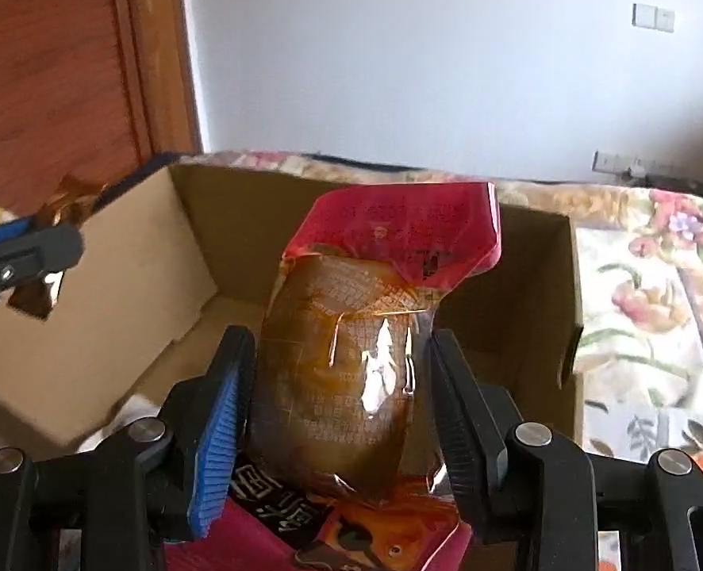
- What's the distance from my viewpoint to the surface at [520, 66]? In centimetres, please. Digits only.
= 160.5
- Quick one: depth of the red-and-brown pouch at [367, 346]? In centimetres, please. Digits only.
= 10.0
